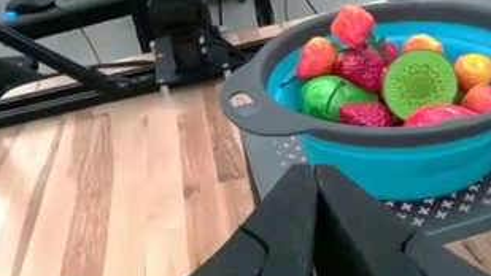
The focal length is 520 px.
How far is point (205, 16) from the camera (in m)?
0.828
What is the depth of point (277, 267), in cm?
6.3
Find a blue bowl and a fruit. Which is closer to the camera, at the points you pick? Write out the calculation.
Blue bowl: at (413, 164), depth ≈ 29.9 cm
Fruit: at (420, 84), depth ≈ 34.4 cm
Depths: 29.9 < 34.4
Closer to the camera: blue bowl
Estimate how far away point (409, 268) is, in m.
0.063
